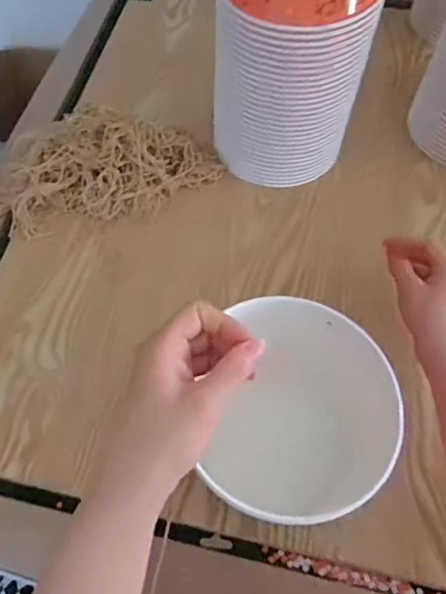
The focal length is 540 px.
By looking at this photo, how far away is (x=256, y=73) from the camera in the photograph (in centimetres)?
56.3

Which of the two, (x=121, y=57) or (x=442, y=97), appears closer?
(x=442, y=97)

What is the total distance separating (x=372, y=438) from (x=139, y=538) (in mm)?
225

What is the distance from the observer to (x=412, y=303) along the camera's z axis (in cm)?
50.4

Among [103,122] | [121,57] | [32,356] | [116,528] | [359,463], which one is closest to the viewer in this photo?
[116,528]

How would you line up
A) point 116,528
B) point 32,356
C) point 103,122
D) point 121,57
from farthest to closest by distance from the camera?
point 121,57, point 103,122, point 32,356, point 116,528

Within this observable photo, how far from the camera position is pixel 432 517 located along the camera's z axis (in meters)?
0.508

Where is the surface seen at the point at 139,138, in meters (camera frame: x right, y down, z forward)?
(-0.101, -0.191, 0.625)

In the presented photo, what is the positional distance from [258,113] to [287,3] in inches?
5.93

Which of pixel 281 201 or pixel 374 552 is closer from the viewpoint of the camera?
pixel 374 552

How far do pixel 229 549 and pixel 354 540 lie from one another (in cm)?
10.9

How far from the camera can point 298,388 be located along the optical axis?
49.2 cm

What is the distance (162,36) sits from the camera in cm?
83.2

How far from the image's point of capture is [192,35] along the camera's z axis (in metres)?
0.834

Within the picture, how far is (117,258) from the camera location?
0.626m

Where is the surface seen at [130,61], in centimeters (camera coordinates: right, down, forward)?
(-14.4, -36.9, 80.3)

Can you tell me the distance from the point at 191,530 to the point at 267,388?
14.3 cm

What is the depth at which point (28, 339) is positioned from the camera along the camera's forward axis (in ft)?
1.876

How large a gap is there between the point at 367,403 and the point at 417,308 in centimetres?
9.9

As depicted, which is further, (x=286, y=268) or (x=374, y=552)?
(x=286, y=268)

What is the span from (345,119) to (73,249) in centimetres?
35.7

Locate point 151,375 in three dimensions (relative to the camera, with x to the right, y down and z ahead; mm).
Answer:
(-42, 45, 313)

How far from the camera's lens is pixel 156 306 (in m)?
0.615
